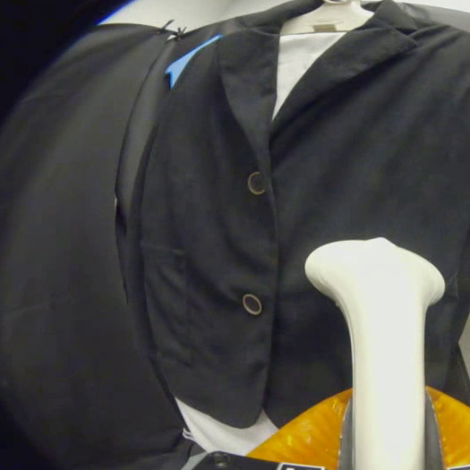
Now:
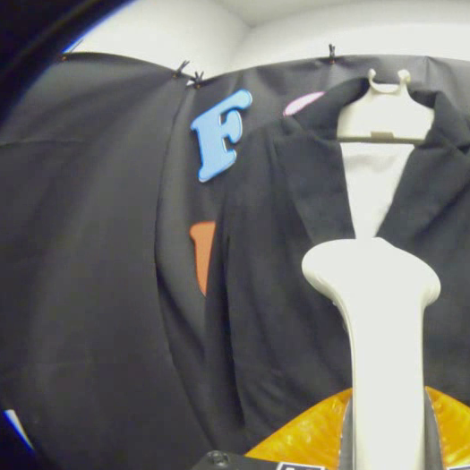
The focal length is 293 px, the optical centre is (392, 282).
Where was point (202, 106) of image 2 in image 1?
[179, 53]
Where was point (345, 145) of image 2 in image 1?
[285, 36]
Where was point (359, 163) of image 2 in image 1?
[295, 46]
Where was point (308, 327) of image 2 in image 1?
[213, 197]
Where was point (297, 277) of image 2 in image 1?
[211, 145]
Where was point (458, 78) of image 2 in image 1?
[434, 18]
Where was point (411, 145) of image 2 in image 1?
[349, 31]
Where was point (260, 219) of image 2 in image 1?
[190, 101]
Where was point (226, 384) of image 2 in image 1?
[141, 286]
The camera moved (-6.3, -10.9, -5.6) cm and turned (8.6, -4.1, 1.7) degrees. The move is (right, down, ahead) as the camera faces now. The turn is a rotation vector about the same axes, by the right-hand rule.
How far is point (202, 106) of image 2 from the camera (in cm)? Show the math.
Match in image 1: (179, 53)
Lens distortion: too large to triangulate
Depth: about 67.9 cm
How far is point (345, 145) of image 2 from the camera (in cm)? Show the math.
Match in image 1: (285, 36)
Lens distortion: too large to triangulate
Depth: about 30.9 cm
